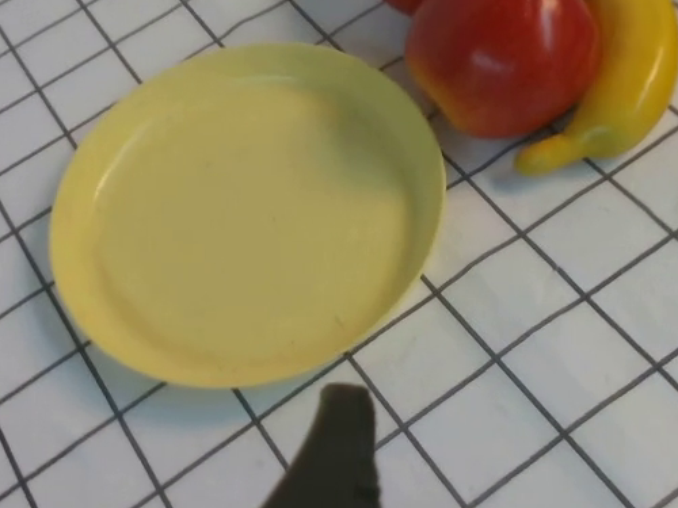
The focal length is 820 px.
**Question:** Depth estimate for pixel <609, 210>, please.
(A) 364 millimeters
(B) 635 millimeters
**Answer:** A

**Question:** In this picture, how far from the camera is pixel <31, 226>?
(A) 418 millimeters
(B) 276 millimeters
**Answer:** A

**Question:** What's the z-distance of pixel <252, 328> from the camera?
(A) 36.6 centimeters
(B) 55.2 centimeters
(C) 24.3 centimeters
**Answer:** A

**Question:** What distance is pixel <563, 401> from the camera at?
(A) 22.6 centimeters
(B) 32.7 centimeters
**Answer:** B

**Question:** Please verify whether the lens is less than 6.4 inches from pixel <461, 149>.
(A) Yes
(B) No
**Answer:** B

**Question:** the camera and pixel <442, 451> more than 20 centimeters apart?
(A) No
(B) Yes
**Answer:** B

